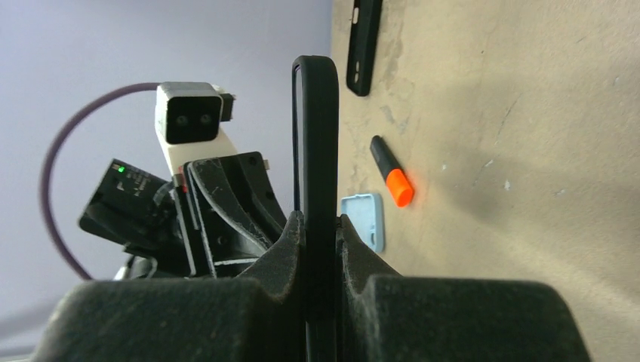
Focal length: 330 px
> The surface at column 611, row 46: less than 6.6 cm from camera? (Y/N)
N.
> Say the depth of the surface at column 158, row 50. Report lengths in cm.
Around 58 cm.
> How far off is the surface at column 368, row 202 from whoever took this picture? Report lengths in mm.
Around 445 mm.
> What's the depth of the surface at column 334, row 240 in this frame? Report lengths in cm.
Around 11 cm.
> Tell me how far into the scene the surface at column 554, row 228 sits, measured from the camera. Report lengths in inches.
Around 7 in.
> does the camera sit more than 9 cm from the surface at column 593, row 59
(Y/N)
Y.
